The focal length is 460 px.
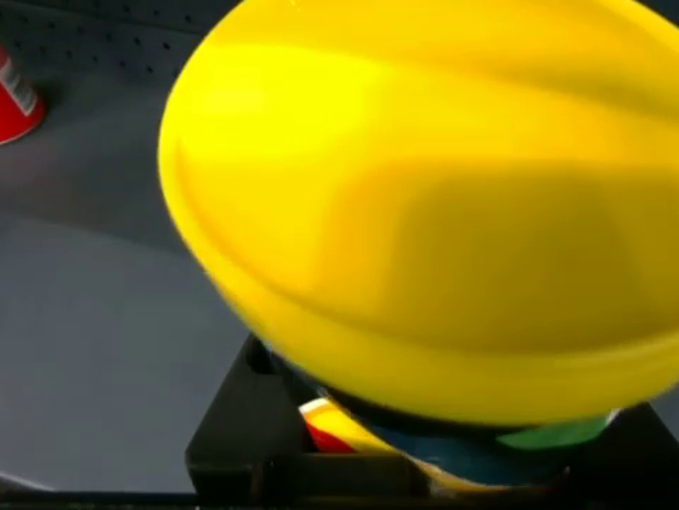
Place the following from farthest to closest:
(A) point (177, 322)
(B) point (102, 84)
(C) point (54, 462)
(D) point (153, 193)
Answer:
(B) point (102, 84)
(D) point (153, 193)
(A) point (177, 322)
(C) point (54, 462)

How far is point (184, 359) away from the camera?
261mm

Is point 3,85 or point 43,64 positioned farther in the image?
point 43,64

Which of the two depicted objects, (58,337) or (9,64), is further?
(9,64)

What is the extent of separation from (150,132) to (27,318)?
0.532 feet

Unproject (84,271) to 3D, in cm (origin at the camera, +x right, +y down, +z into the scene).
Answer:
(-15.4, 1.0, 29.5)

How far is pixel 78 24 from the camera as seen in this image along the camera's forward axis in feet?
1.241

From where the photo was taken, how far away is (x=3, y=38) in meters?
0.407

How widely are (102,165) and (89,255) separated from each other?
81mm

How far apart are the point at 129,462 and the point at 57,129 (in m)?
0.263

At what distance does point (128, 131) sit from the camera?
370mm

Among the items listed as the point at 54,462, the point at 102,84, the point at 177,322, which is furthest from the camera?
the point at 102,84

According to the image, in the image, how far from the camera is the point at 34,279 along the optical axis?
0.292m

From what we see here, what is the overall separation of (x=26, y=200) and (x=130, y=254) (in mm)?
90

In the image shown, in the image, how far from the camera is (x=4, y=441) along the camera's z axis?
9.33 inches

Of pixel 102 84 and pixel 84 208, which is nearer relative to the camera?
pixel 84 208

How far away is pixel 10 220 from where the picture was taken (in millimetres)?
318

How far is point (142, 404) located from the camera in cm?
24.6

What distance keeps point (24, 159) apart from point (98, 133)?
51 mm

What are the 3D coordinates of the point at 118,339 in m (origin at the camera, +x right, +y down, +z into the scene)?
(-0.122, 0.047, 0.268)

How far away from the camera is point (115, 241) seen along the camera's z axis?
308 mm

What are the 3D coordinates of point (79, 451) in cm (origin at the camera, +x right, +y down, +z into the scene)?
(-12.3, 9.4, 23.3)

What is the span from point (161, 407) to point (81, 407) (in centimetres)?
4.0
